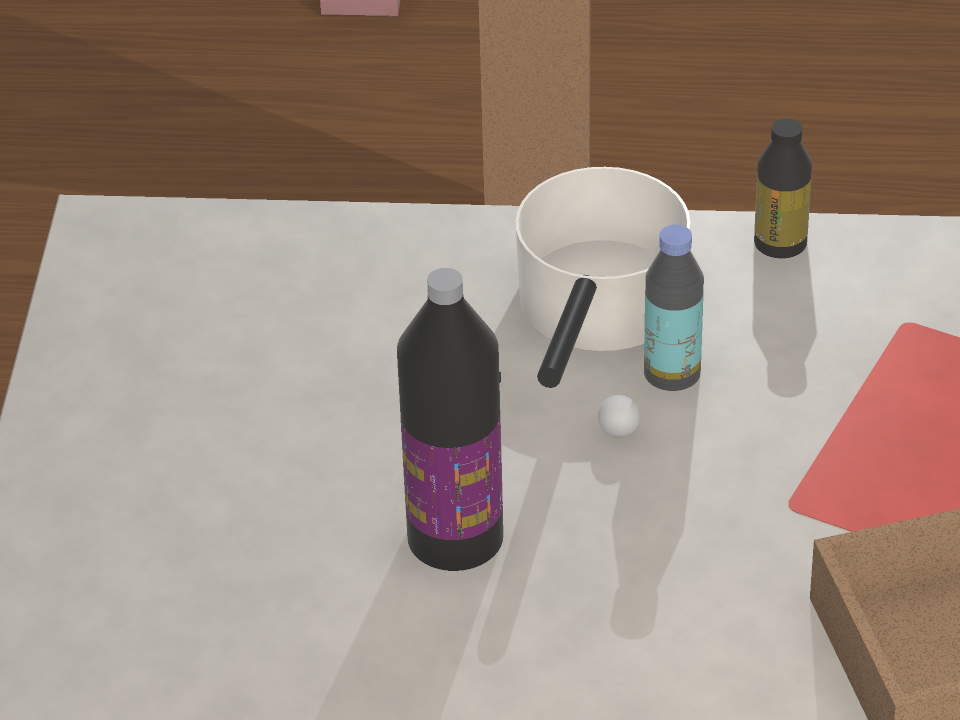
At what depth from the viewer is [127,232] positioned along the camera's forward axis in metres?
3.126

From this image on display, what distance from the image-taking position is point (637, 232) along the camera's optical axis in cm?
307.5

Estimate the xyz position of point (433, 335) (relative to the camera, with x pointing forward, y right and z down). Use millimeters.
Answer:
(2599, -40, -21)

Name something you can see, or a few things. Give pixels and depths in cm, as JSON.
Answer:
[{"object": "bottle", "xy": [451, 430], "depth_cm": 264.5}]

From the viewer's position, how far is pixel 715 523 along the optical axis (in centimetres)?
280.1

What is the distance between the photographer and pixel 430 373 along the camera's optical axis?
260.8cm

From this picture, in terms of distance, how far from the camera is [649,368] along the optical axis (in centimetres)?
292.9

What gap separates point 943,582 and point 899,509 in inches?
3.93

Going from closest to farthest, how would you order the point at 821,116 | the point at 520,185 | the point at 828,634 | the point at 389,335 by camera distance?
the point at 828,634 < the point at 389,335 < the point at 520,185 < the point at 821,116

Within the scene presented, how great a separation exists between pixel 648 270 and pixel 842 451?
0.249m

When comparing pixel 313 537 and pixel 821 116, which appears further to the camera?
pixel 821 116

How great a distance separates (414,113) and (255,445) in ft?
5.488

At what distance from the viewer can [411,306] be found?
303.2 cm

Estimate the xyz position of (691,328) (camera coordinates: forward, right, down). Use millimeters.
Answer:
(2885, 200, -30)

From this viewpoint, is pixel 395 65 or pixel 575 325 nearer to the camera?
pixel 575 325

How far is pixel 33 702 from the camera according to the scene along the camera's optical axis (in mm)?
2660

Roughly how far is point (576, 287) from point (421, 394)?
325mm

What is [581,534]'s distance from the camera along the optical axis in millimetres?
2794
